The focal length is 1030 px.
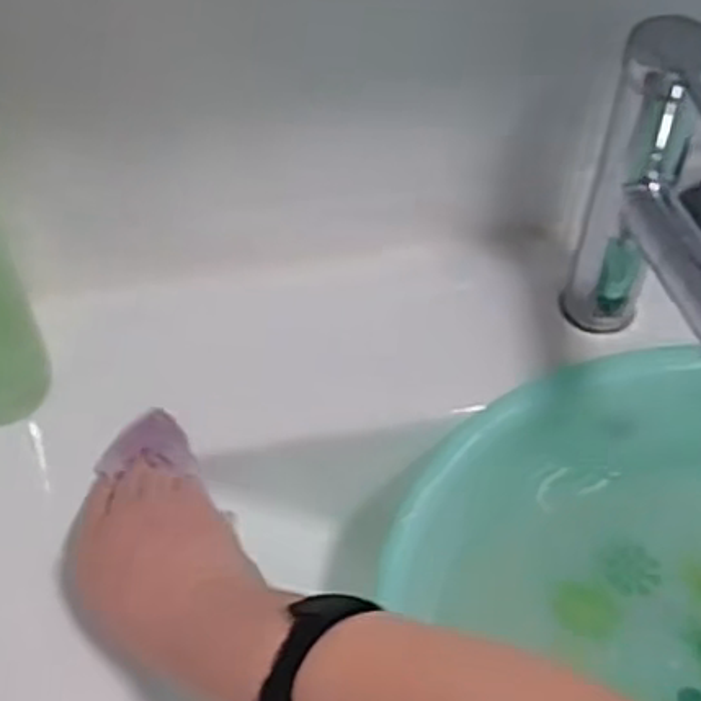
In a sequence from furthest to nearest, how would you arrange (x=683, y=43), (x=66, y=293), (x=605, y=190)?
1. (x=66, y=293)
2. (x=605, y=190)
3. (x=683, y=43)

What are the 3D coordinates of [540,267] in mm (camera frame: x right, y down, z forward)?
(122, -53, 680)

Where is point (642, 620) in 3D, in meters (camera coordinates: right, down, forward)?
(0.193, 0.178, 0.678)

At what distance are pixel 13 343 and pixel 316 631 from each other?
0.926 feet

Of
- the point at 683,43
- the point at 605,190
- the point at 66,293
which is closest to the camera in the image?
the point at 683,43

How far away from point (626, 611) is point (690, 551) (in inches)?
2.49

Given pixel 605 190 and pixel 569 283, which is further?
pixel 569 283

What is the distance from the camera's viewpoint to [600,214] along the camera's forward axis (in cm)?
61.7

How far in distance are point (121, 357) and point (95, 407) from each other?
4.0cm

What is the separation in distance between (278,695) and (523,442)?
0.972ft

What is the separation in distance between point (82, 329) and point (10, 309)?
0.09 meters

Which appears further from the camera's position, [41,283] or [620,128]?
[41,283]

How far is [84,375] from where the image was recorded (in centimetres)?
68.0

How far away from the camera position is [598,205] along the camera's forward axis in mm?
613

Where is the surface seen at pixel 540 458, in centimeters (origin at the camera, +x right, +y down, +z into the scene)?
(12.3, 7.0, 67.3)

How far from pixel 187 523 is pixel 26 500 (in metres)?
0.23

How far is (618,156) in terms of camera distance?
22.59 inches

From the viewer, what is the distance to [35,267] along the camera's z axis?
2.122ft

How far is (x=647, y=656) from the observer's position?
67.2 cm

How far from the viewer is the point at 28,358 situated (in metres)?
0.61

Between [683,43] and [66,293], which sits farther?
[66,293]

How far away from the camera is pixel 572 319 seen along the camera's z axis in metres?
0.67

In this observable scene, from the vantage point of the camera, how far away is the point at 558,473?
68.6cm
